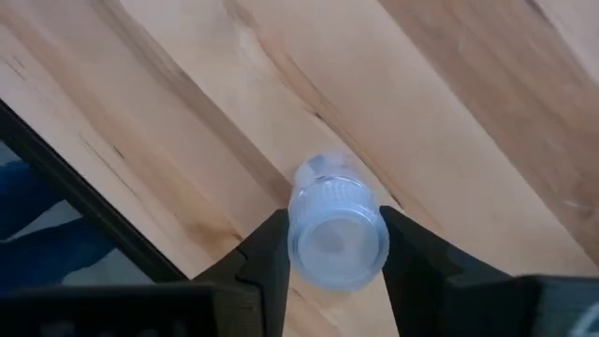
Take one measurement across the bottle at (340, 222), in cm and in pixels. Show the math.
True size ≈ 2.7 cm
Opposite edges: (290, 222), (384, 222)
Size in pixels = 384 - 290 = 94 px
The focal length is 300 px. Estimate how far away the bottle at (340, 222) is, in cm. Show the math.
Depth = focal length * true size / size in pixels = 300 * 2.7 / 94 = 8.6 cm
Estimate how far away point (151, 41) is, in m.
0.149
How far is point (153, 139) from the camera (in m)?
0.165
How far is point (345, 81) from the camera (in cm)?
14.2
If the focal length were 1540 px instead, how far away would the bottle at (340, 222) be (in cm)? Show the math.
Depth = focal length * true size / size in pixels = 1540 * 2.7 / 94 = 44.2 cm
